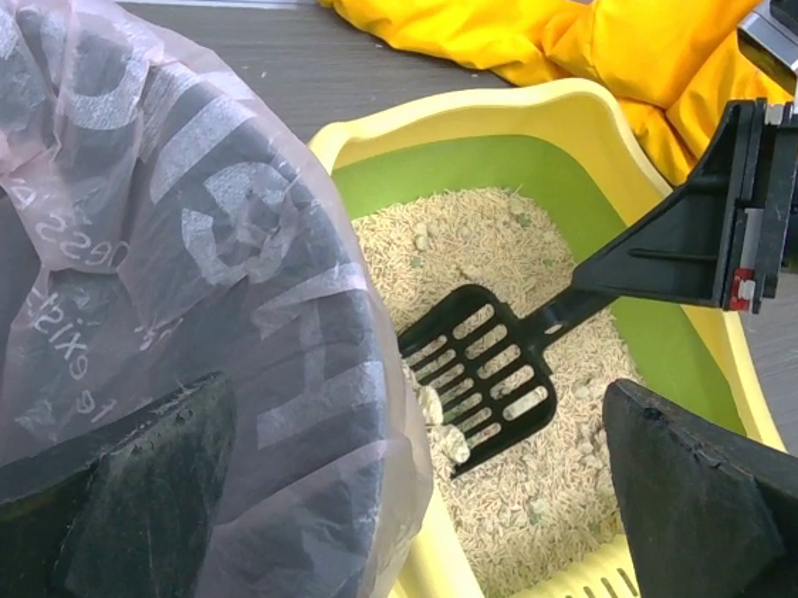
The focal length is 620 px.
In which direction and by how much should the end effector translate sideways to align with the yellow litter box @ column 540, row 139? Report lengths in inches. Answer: Right by 3.1 inches.
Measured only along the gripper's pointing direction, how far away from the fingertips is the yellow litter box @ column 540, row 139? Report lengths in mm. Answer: 283 millimeters.
